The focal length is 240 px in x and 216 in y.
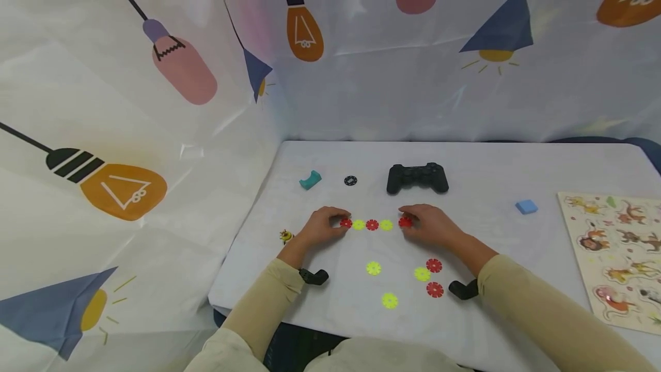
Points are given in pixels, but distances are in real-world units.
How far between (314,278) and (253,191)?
13.51 inches

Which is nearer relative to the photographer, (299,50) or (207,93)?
(207,93)

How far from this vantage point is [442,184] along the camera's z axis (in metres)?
0.611

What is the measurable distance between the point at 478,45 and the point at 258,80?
505 millimetres

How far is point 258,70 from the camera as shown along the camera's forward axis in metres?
0.594

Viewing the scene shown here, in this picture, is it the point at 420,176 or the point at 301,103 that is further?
the point at 301,103

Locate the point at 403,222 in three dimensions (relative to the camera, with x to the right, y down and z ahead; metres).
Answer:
(0.179, 0.097, 0.580)

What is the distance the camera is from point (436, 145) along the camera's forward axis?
0.721 m

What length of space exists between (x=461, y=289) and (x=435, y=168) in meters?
0.323

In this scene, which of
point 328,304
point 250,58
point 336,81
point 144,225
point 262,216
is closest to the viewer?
point 144,225

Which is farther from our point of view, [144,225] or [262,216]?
[262,216]

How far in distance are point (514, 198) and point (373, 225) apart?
0.346 meters

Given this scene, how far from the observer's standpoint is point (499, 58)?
50.8 cm

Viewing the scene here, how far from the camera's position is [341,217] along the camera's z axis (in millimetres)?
613

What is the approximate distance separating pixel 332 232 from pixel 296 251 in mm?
105

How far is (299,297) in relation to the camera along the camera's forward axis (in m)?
0.530

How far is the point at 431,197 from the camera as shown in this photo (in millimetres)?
619

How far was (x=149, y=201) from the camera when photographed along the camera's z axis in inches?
16.88

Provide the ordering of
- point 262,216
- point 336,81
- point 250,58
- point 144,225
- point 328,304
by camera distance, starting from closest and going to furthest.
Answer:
point 144,225 < point 328,304 < point 250,58 < point 336,81 < point 262,216

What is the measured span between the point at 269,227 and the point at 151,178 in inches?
12.29

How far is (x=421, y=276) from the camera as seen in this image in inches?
20.04

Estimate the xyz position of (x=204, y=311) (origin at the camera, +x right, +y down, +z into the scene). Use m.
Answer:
(-0.309, 0.337, 0.577)

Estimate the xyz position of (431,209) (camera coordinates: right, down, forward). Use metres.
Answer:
(0.216, 0.054, 0.505)
